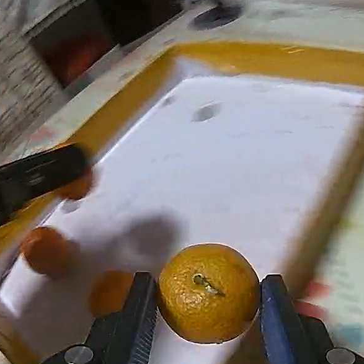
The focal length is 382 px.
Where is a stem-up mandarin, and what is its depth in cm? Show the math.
Location: (208, 301)
Opposite edges: (158, 294), (259, 294)
Apparent size = 259 − 158 = 101 px
Actual size ≈ 3.1 cm
Distance from the camera = focal length × actual size ÷ apparent size = 382 × 3.1 ÷ 101 = 11.7 cm
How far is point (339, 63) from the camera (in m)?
0.297
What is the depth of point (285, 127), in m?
0.305
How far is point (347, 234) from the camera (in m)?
0.223
